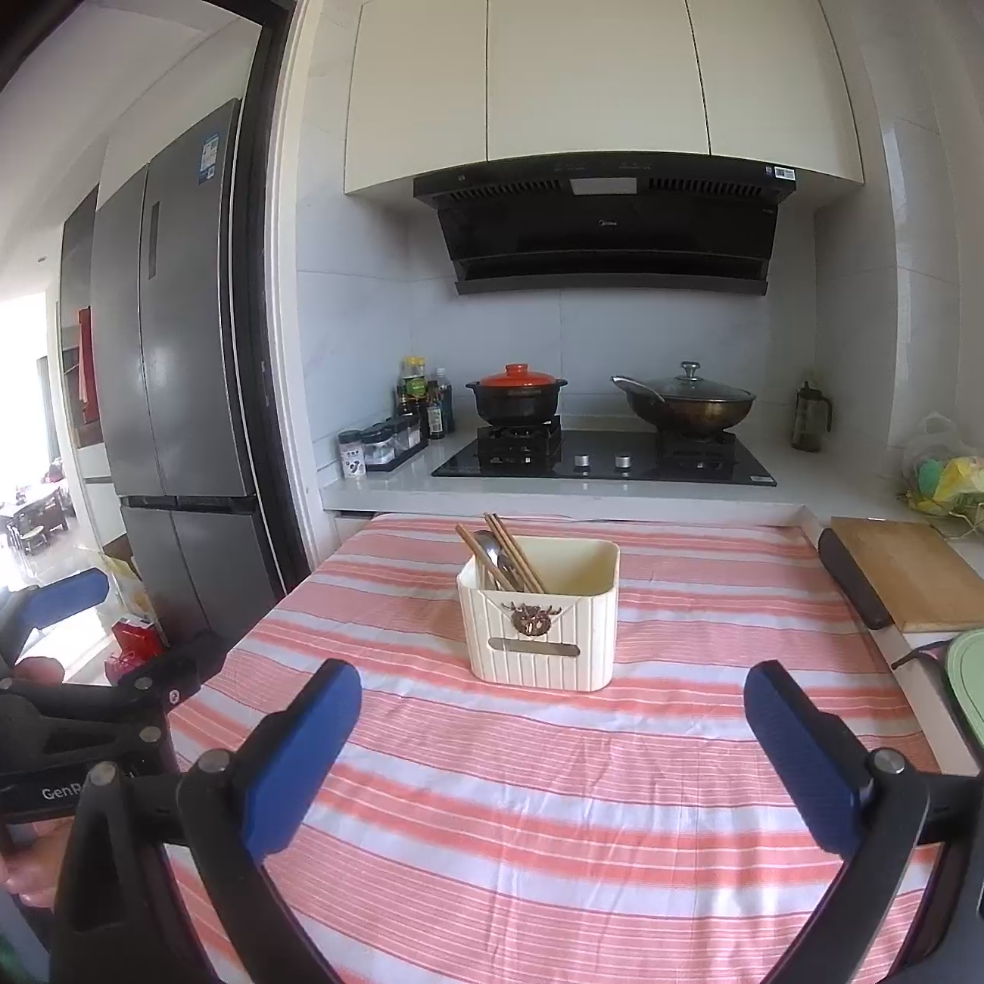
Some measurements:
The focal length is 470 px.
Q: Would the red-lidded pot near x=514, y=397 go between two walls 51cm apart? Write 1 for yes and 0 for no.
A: 1
